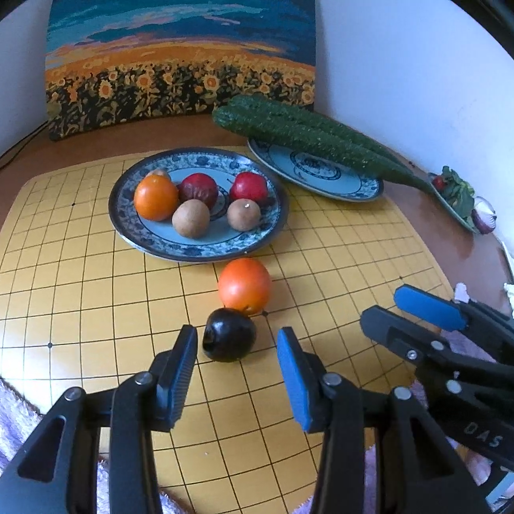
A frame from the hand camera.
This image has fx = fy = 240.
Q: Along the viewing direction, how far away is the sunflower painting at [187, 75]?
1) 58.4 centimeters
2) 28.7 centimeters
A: 2
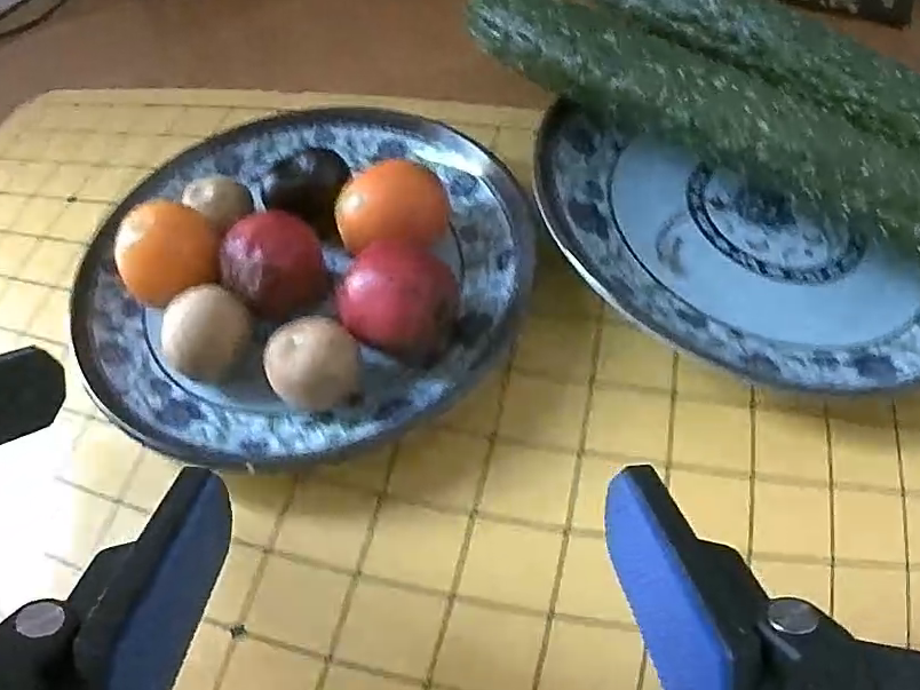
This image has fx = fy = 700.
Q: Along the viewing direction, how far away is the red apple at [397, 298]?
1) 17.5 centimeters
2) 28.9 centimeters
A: 1
